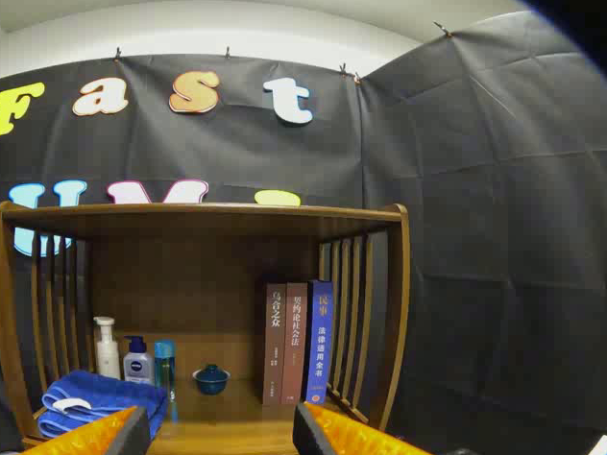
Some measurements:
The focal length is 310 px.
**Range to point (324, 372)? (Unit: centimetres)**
51.7 centimetres

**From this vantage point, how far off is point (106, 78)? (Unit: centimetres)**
100.9 centimetres

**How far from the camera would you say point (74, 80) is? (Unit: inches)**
37.5 inches

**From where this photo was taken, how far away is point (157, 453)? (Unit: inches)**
11.1 inches

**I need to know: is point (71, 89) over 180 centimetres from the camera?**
nope

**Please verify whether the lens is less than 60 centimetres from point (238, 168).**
nope

